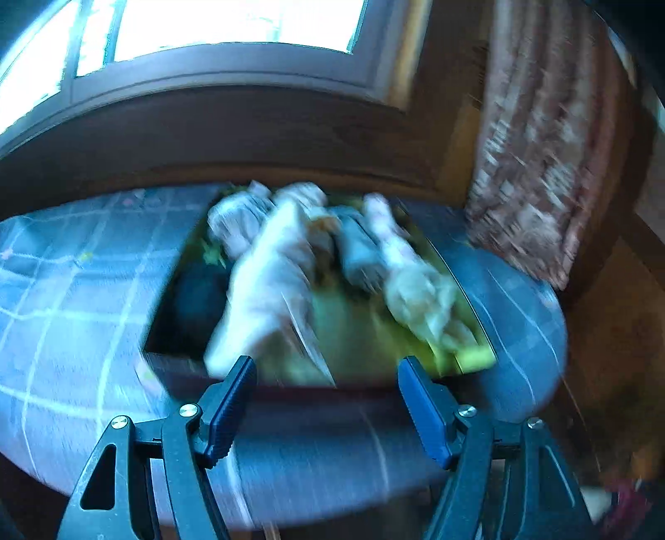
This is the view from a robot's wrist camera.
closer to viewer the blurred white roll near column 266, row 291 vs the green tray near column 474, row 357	the blurred white roll
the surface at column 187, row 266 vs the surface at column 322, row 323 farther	the surface at column 322, row 323
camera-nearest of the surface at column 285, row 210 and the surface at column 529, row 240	the surface at column 285, row 210
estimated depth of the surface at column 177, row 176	364 mm
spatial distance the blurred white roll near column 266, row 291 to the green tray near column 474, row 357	174 mm
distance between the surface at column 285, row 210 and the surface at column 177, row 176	301 mm
